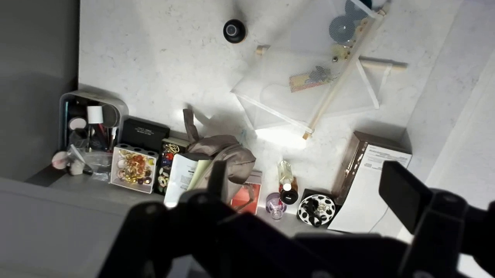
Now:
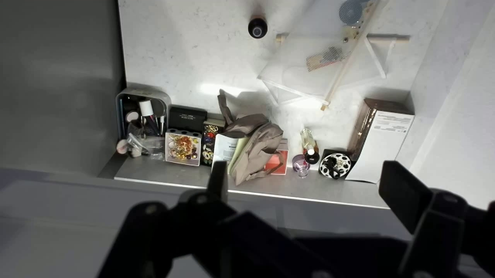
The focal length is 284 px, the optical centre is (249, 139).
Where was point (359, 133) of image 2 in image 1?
[347, 171]
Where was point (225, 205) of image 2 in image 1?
on the gripper
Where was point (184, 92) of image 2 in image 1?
[145, 102]
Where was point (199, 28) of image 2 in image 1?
[169, 29]
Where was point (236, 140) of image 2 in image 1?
[196, 163]
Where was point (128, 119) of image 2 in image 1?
[72, 127]
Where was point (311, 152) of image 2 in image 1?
[288, 187]
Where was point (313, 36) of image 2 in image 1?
[299, 52]
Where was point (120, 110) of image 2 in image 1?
[63, 115]
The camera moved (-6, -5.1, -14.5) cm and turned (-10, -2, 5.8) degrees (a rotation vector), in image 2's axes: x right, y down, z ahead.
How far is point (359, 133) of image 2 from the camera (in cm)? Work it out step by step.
In image 1: (347, 171)
Lens distortion: small
Corrected for the turn = (347, 171) rotated by (10, 2, -5.8) degrees = (358, 111)
Disparity in y = 111 - 133 = -22 px
Pixels from centre = 111 - 139 = -28 px
Depth = (focal length · move down - pixels from centre · move ahead) / disparity = (284 · (-5.1) - (-28) · (-14.5)) / (-22) = (-1448.4 - 406) / (-22) = -1854.4 / (-22) = 84.3 cm
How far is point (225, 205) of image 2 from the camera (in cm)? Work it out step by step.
In image 1: it moves with the camera, so can't triangulate
Estimated depth ≈ 11.4 cm
